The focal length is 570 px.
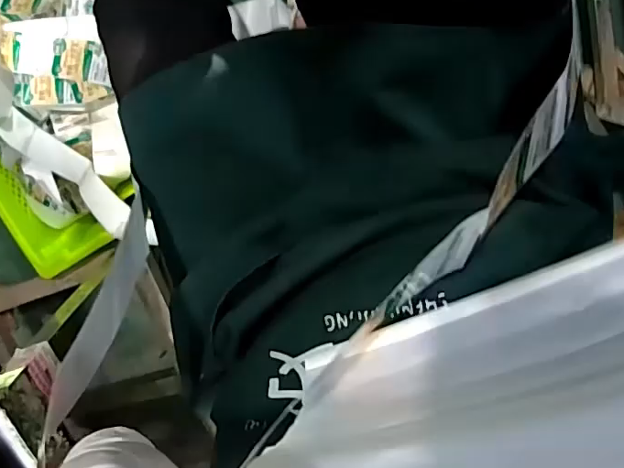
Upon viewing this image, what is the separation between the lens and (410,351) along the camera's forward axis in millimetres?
266

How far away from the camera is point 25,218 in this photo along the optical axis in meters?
0.880

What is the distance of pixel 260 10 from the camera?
0.766 meters

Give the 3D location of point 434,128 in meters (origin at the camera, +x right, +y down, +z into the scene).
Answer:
(0.082, -0.070, 0.364)

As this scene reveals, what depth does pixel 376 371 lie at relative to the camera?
0.266 metres

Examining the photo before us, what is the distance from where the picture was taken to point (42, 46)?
0.723 m

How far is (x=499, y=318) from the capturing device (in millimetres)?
255

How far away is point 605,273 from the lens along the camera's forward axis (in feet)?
0.794

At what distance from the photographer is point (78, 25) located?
0.733m

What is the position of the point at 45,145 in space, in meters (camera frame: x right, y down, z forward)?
(-0.425, -0.148, 0.828)

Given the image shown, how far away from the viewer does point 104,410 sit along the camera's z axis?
1.037m

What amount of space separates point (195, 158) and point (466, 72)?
0.803ft

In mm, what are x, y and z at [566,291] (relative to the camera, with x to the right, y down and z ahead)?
(121, 25, 246)
